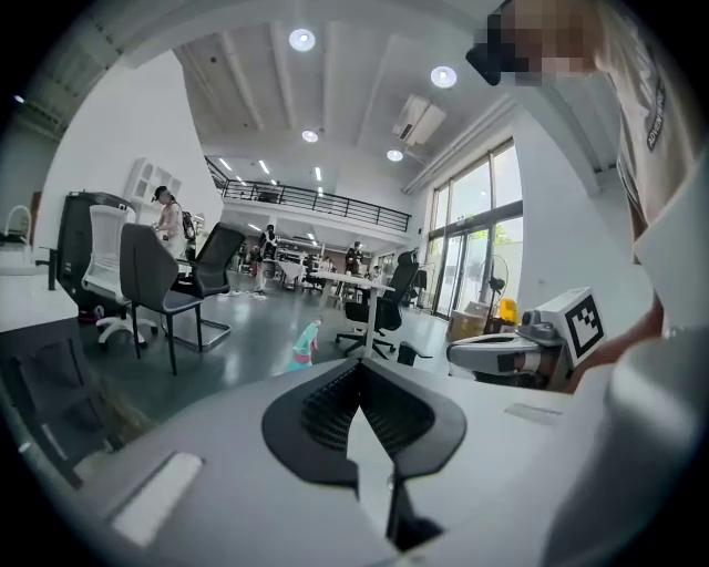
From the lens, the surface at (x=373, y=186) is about 5.8 m away.
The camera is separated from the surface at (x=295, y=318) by 2.3 m.
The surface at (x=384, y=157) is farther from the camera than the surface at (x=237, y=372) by 4.6 m.
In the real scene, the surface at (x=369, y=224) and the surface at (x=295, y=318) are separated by 4.4 m, point to point.
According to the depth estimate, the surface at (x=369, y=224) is 5.7 m from the camera.
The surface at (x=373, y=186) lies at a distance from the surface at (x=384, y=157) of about 1.3 m.
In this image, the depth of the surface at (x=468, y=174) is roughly 3.6 m.
